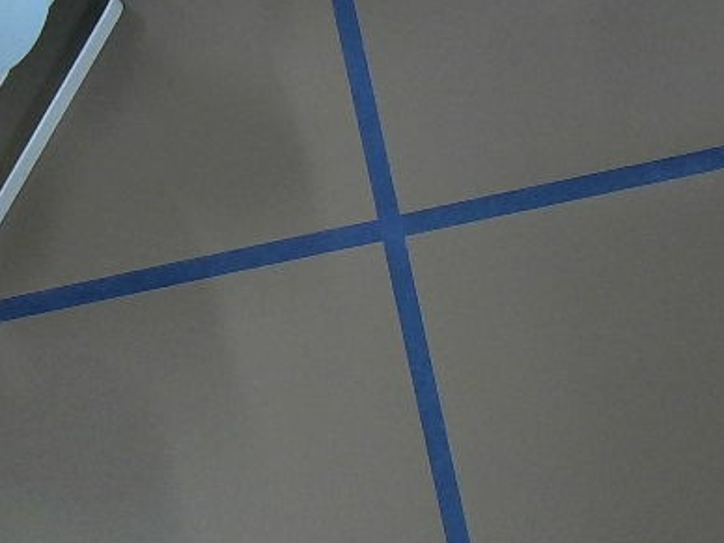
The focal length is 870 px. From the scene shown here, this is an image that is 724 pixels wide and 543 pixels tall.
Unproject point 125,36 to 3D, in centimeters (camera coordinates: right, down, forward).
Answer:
(-10.7, -10.7, 39.1)

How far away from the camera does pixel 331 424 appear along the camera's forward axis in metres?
0.385

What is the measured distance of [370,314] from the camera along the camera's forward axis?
386mm

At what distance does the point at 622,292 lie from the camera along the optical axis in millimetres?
383

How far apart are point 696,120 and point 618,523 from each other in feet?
0.592

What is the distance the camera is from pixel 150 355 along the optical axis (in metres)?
0.387

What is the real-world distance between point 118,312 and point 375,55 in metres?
0.163

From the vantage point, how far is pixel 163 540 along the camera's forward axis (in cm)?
38.5

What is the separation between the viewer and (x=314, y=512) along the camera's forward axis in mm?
384

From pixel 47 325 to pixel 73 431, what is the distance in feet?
0.159

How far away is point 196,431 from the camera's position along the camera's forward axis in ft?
1.267

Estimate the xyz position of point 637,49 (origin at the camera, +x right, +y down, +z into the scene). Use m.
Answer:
(0.123, -0.099, 0.385)

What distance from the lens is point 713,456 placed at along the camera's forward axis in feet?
1.249

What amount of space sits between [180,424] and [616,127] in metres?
0.234

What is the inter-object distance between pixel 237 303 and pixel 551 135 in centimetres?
15.9

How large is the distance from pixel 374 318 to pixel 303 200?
0.201ft

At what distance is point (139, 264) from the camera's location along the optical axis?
1.274ft

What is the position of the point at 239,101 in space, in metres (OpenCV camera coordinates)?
(-0.055, -0.077, 0.389)
